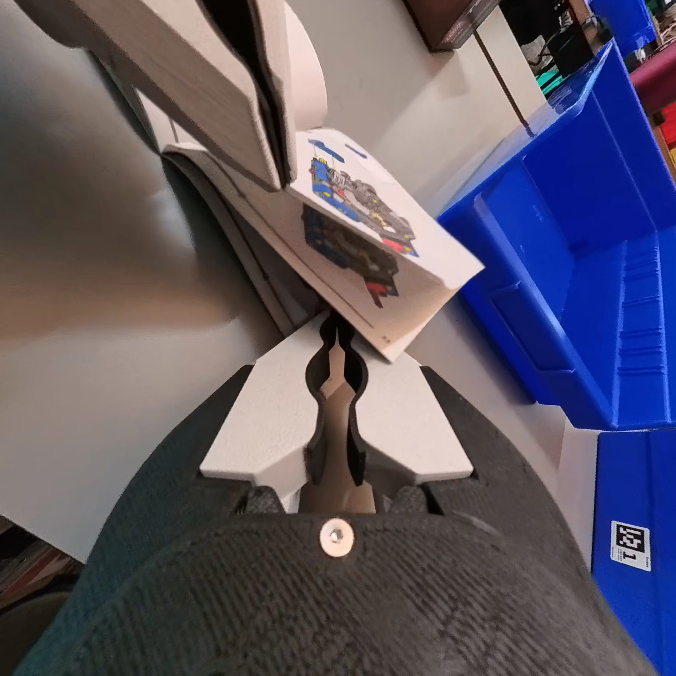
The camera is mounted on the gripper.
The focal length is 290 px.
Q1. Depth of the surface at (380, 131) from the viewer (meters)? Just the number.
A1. 0.215

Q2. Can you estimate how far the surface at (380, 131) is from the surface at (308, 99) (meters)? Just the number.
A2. 0.094

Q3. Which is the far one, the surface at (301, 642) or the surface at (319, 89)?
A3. surface at (319, 89)

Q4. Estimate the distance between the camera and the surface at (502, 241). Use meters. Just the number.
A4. 0.174

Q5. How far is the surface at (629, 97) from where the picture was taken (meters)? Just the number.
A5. 0.286

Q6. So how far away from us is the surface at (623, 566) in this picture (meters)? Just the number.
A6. 0.294

